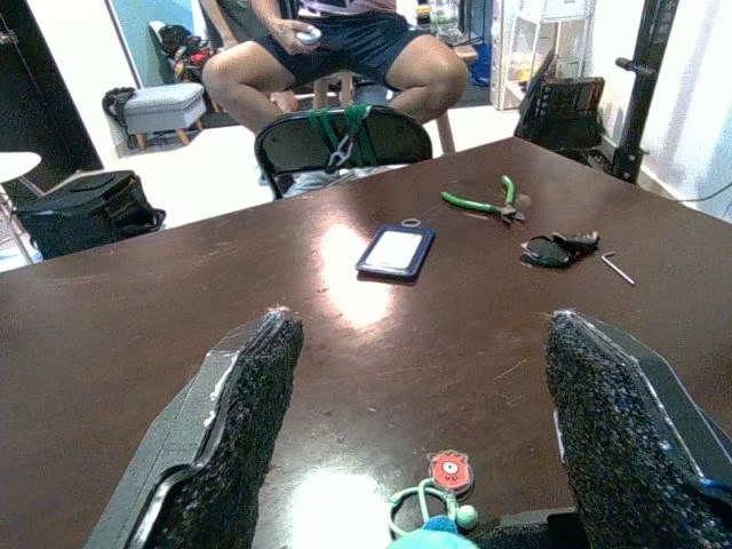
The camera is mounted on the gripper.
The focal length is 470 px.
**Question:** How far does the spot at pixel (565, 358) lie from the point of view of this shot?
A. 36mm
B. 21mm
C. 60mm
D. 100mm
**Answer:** D

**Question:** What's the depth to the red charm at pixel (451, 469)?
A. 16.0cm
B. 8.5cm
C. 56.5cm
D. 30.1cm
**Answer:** D

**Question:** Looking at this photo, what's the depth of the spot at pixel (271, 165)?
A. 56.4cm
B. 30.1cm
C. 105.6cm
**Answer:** C

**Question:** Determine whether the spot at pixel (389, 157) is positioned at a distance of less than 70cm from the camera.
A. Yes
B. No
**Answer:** B

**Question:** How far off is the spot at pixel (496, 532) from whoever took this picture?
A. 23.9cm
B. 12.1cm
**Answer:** A

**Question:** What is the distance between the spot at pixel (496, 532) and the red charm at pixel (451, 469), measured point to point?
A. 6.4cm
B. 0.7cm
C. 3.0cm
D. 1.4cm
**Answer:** A

